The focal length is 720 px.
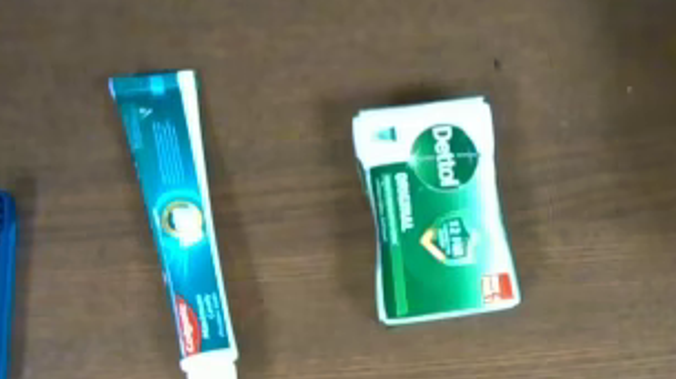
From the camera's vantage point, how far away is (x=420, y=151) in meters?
0.29

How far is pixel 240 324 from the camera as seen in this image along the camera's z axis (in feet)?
1.01

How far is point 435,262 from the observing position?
0.900 feet

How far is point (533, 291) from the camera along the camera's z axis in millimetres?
298

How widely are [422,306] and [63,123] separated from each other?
17.5cm

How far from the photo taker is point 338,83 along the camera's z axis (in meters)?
0.33

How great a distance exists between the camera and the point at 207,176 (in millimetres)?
325

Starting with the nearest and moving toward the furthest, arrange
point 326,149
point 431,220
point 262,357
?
point 431,220, point 262,357, point 326,149

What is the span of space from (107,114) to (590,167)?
21.1cm

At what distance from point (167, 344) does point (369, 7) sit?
171 mm

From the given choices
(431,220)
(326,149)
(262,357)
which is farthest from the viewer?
(326,149)

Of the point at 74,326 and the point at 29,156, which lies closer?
the point at 74,326

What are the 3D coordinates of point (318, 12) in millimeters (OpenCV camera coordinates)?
(-7, -79, 340)

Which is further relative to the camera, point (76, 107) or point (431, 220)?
point (76, 107)

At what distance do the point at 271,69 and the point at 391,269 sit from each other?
0.11m

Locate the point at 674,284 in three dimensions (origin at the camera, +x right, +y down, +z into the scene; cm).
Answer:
(14.6, 4.1, 29.2)

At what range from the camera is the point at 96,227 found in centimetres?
32.3

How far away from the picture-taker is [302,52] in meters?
0.34

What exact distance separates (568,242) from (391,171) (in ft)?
0.28

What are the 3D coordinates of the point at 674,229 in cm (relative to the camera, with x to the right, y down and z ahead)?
(14.8, 1.7, 29.8)

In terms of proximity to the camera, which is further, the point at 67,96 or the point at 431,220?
the point at 67,96

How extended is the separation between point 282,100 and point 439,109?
75 millimetres

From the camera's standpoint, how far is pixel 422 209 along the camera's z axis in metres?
0.28
